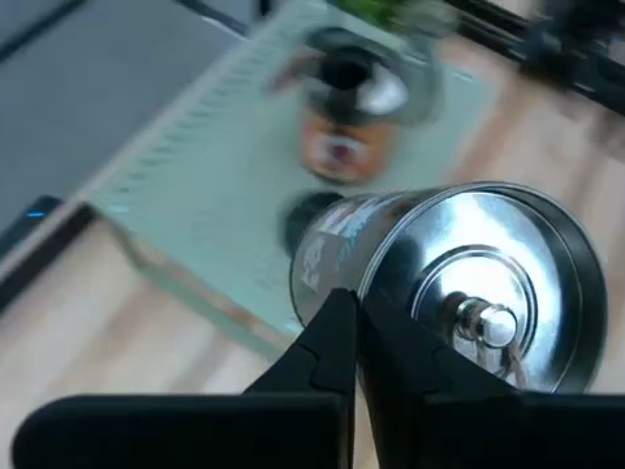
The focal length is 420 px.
distance from camera to point (48, 72)?
Somewhere near 1726 mm.
Which is nearer in depth, point (544, 246) or point (24, 172)?
Going with point (544, 246).
Looking at this photo, would you say point (63, 386) is nearer to the camera than point (136, 119)? (yes/no)
Yes
